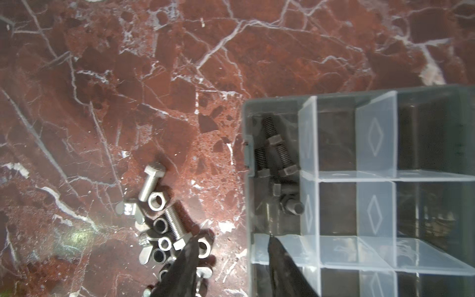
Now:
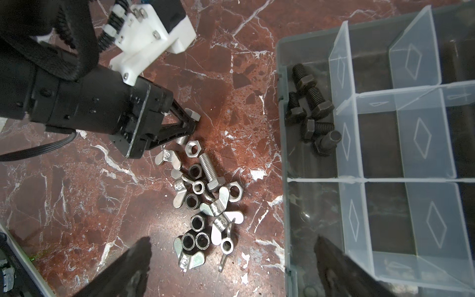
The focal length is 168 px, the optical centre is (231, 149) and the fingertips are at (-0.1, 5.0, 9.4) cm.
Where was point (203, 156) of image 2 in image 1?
[169, 210]
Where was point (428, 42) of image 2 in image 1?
[389, 126]
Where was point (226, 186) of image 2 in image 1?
[194, 242]
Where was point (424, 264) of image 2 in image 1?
out of view
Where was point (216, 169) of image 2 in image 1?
[183, 222]
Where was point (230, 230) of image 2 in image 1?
[200, 284]
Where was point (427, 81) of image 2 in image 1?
[385, 167]
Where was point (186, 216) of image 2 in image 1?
[155, 267]
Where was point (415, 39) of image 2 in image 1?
[378, 116]
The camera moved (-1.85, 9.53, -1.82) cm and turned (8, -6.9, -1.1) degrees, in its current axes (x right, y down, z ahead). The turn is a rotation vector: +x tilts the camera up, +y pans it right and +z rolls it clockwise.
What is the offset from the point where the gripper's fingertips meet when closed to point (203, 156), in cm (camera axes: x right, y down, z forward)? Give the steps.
Match in image 1: (169, 210)
Lens distortion: small
With the camera's turn undone = (169, 210) rotated by (-8, 6.9, 1.1) degrees = (187, 234)
Shift in y = 234 − 156 = 78 px
Pixels from centre = 234 − 149 = 85 px
Depth = (focal length × move down − pixels from centre × move ahead) ÷ shift = (168 × 9.53 − 85 × (-1.82)) ÷ 78 = (1601.04 − (-154.7)) ÷ 78 = 1755.74 ÷ 78 = 22.5 cm
Right of the camera ≈ -3.7 cm
Down from the camera ≈ 0.8 cm
From the fingertips = (right, down, depth) − fingertips = (-3.7, 0.8, 22.5) − (-0.1, 5.0, 9.4) = (-3.6, -4.2, 13.1) cm
Between the fingers? no
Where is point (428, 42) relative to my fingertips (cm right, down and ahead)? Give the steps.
Match in image 1: (389, 126)
Lens distortion: small
With the camera's turn undone = (389, 126) rotated by (-8, 6.9, 1.1) degrees = (431, 152)
Shift in y = 152 − 42 = 110 px
Pixels from centre = 152 − 149 = 3 px
Depth = (focal length × move down − pixels from centre × move ahead) ÷ shift = (168 × 9.53 − 3 × (-1.82)) ÷ 110 = (1601.04 − (-5.46)) ÷ 110 = 1606.5 ÷ 110 = 14.6 cm
Right of the camera ≈ 17.2 cm
Down from the camera ≈ -8.7 cm
From the fingertips = (right, down, depth) − fingertips = (17.2, -8.7, 14.6) − (-0.1, 5.0, 9.4) = (17.3, -13.7, 5.2) cm
Between the fingers? no
